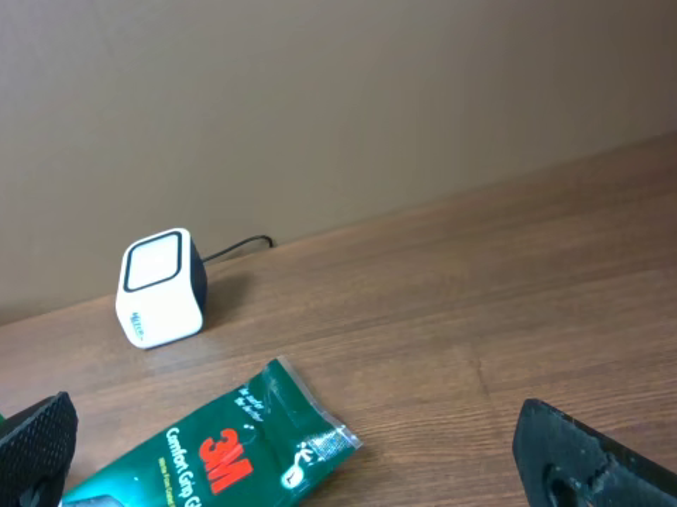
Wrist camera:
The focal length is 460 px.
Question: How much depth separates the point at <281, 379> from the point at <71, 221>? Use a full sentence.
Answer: How much farther the point at <71, 221> is than the point at <281, 379> from the camera: 0.246 meters.

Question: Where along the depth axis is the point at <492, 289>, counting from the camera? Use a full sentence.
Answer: From the lens, the point at <492, 289> is about 0.429 meters away.

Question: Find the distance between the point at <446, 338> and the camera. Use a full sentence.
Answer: The distance from the camera to the point at <446, 338> is 0.386 meters.

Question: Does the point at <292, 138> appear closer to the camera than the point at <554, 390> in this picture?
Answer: No

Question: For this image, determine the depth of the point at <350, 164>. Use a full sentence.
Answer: The distance from the camera to the point at <350, 164> is 0.600 meters.

